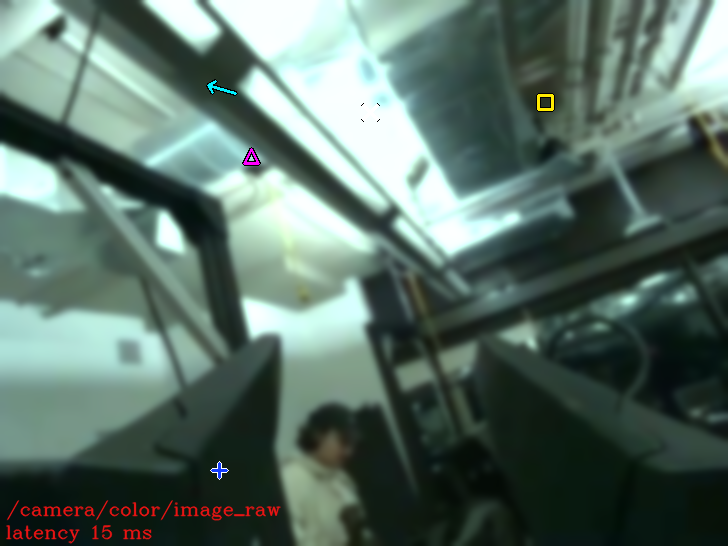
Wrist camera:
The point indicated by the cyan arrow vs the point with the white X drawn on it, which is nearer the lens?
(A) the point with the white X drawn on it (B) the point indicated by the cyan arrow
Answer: (B)
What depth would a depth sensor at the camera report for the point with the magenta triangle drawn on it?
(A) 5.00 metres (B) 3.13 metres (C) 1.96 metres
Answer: (C)
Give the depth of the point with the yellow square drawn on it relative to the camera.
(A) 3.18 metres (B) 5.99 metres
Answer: (A)
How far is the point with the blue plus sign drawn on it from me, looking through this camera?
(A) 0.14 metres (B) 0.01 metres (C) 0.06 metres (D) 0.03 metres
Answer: (C)
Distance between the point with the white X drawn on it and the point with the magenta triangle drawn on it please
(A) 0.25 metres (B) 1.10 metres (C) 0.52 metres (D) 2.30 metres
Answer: (C)
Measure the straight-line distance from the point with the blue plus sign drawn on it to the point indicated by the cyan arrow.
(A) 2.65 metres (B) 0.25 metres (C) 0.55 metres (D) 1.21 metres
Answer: (D)
